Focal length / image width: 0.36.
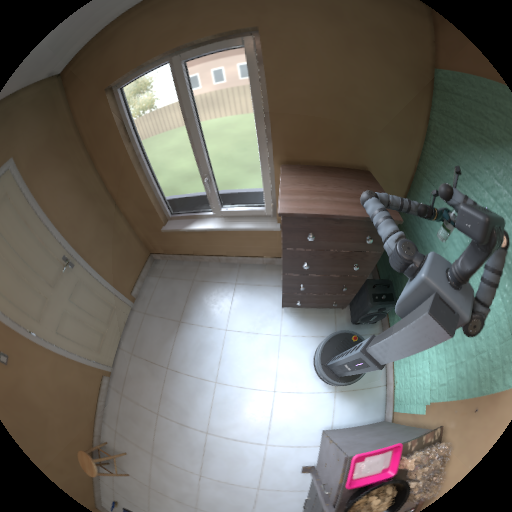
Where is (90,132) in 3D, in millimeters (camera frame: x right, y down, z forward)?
(-1437, -1072, 852)

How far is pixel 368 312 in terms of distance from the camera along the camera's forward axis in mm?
1181

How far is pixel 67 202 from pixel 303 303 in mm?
2261

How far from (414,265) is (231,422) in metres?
1.60

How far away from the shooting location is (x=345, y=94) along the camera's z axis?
653 millimetres

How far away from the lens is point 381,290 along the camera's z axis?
1.17 metres

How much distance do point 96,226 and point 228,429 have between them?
7.121 feet

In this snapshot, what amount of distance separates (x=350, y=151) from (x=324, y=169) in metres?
0.23

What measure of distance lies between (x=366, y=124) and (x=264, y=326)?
5.704 feet

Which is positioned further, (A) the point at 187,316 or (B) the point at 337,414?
(A) the point at 187,316

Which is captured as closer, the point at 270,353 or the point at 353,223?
the point at 353,223

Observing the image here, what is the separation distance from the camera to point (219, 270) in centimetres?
201.4

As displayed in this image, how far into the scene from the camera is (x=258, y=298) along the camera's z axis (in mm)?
1747

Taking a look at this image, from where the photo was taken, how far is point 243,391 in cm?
120.8

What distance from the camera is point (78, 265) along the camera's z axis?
43.35 inches

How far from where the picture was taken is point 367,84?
1.831ft

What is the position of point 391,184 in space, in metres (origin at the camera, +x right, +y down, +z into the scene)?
(1.004, -0.530, 1.025)

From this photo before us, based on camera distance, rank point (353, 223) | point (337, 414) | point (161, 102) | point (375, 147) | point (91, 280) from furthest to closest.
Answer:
point (161, 102) > point (91, 280) > point (337, 414) > point (375, 147) > point (353, 223)

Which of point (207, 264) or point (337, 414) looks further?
point (207, 264)

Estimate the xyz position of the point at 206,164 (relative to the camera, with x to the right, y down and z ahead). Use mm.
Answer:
(-371, -686, 1223)

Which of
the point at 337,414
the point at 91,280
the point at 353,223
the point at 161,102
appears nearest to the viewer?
the point at 353,223

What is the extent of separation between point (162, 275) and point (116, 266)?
60.6cm

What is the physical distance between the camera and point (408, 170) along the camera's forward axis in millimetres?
894
